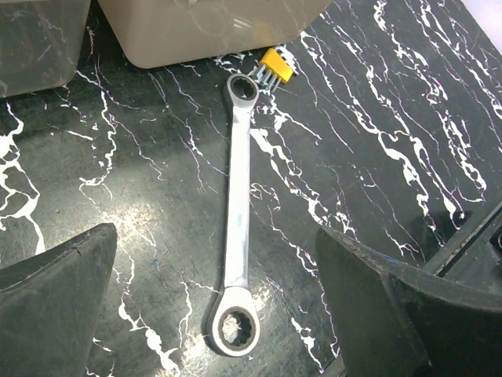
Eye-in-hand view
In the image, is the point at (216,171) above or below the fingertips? Above.
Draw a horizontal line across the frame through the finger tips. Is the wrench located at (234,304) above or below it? Below.
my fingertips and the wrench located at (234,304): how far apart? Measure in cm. 10.3 cm.
